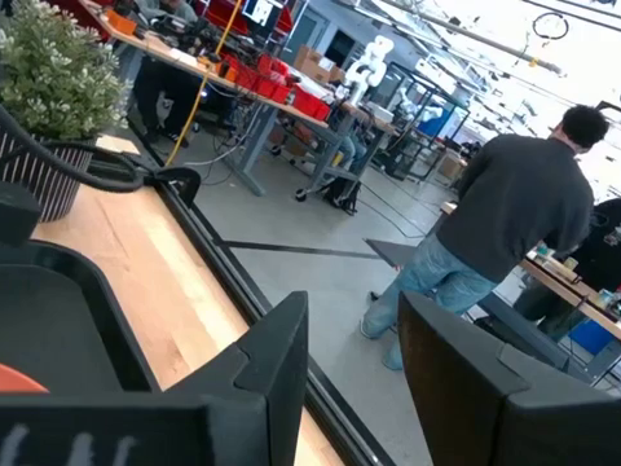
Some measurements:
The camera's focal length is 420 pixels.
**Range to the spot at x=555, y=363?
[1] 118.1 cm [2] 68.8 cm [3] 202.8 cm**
[3]

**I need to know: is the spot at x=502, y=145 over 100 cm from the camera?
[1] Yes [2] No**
[1]

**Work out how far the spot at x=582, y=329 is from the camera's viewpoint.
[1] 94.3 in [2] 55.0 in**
[1]

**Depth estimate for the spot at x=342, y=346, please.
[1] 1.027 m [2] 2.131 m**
[2]

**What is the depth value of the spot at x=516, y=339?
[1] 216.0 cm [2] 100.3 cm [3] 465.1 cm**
[1]

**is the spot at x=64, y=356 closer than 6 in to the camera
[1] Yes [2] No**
[2]

